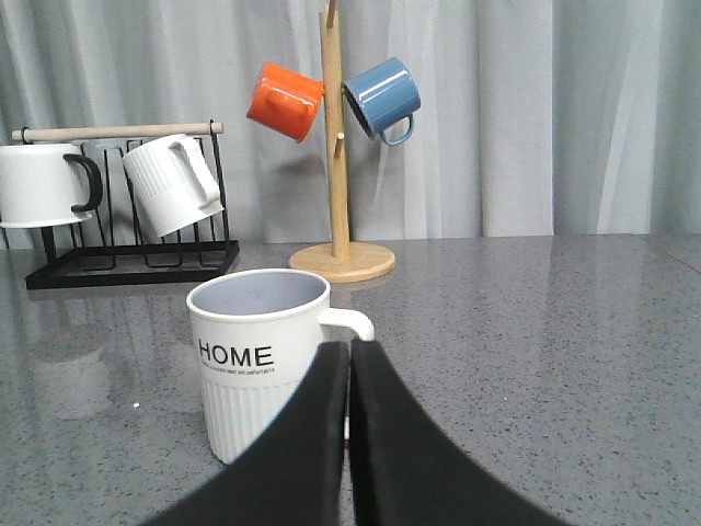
distance camera point 480,146
Use cm. Digits only.
Answer:
71.6
Estimate the true distance between point 371,502 and point 111,308. Use cm. Digits only.
Answer:
55.1
At what distance from the camera does point 359,34 appear? Use cm. Digits only.
Answer:
68.4
how far between point 359,34 and point 682,93
Use cm. Digits only.
Answer:
40.7
What's the distance to point 371,502 from the camera position? Use cm. Digits only.
Answer:
6.5
Which is closer: point 682,93, point 111,308?
Answer:
point 111,308
